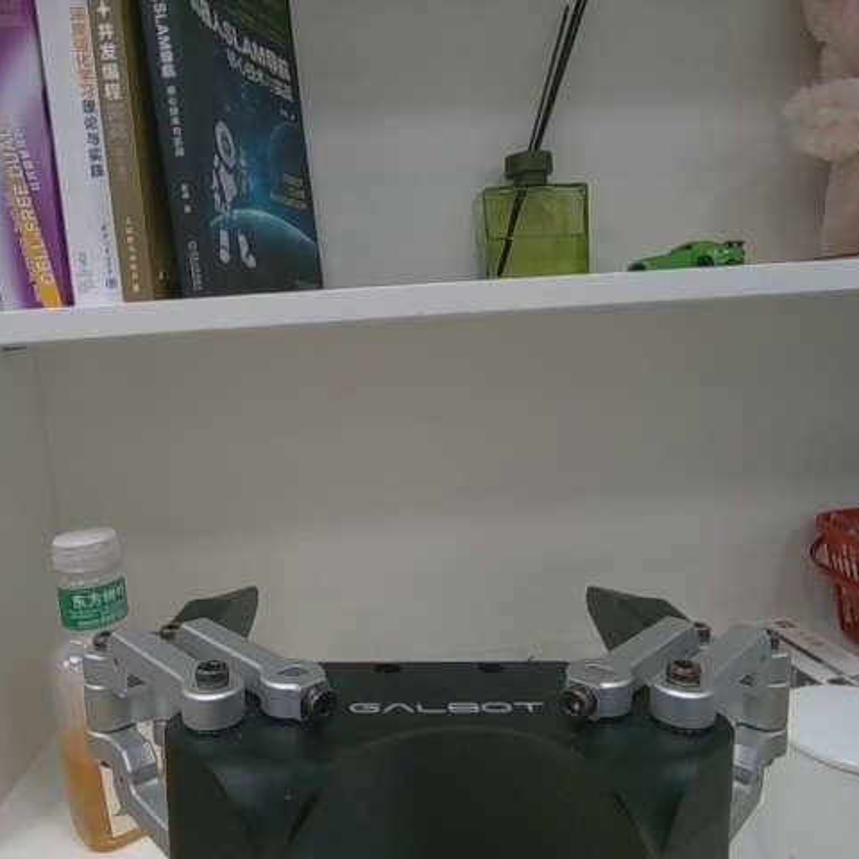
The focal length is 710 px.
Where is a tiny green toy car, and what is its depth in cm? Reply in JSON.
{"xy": [697, 255], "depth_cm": 49.3}
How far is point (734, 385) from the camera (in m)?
0.675
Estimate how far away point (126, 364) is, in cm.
63.2
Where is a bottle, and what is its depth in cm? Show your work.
Location: (530, 219)
Opposite edges: (478, 215), (587, 211)
Apparent span = sqrt((587 - 478)**2 + (215 - 211)**2) = 109 px
True span ~ 9.3 cm
Depth = focal length * true span / apparent span = 710 * 9.3 / 109 = 60.6 cm
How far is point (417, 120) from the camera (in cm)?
61.5
